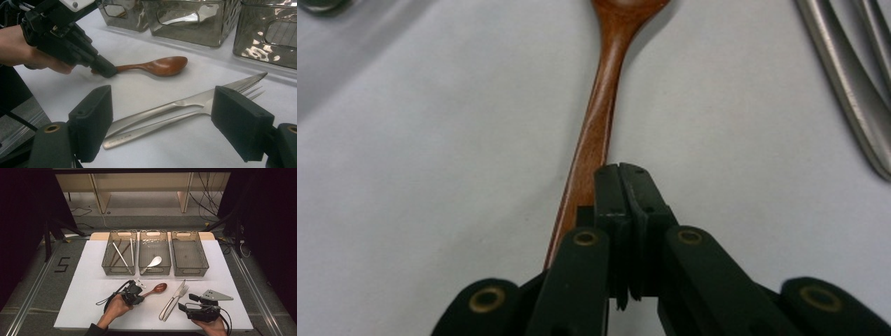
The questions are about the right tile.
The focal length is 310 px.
| shallower of pixel (471,233) and pixel (577,231) | pixel (577,231) |
| depth to the spoon at (598,119) (cm) | 12 |
| range to pixel (736,196) (cm) | 12 |
| depth to pixel (544,225) (cm) | 11 |
| camera range to pixel (697,32) (cm) | 13 |
| range pixel (471,233) to the spoon at (598,119) (cm) | 6 |
| viewer distance to pixel (323,171) (cm) | 11 |
